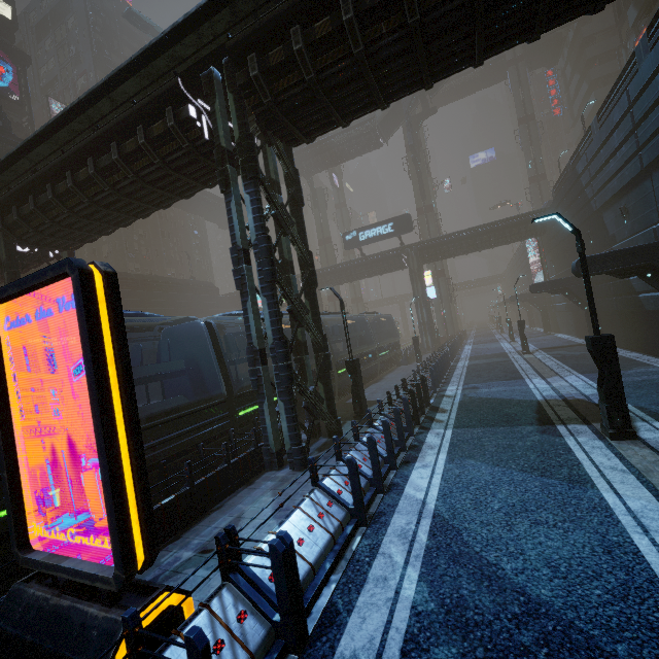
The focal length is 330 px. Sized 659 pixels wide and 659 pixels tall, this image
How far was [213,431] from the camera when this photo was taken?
977cm

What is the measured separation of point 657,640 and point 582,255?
24.1ft

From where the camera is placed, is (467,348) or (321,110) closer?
(321,110)

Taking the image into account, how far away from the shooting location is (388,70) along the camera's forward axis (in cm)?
865

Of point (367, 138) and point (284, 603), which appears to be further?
point (367, 138)

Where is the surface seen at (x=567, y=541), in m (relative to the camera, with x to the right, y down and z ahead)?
(3.51, 3.12, 4.86)

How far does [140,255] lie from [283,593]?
2064 inches

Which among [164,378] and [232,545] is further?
[164,378]

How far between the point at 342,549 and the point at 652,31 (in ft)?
66.9

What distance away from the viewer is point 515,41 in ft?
27.4

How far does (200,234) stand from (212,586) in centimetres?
6068

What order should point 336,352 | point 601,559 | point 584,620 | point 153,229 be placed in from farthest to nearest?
point 153,229 → point 336,352 → point 601,559 → point 584,620

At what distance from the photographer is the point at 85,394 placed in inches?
307

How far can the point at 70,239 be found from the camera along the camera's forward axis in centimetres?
1566

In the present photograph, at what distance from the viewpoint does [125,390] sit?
3811 millimetres

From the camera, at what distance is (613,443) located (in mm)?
7672

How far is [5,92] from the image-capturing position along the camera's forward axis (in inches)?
1373

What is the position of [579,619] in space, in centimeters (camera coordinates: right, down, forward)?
(277, 321, 365)

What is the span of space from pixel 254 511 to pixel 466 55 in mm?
12345

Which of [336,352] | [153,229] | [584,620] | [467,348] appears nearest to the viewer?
[584,620]

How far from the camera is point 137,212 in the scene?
560 inches

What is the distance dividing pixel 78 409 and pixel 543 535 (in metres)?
20.6

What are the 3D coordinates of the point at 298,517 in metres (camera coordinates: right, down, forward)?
(-0.52, 3.13, 5.49)
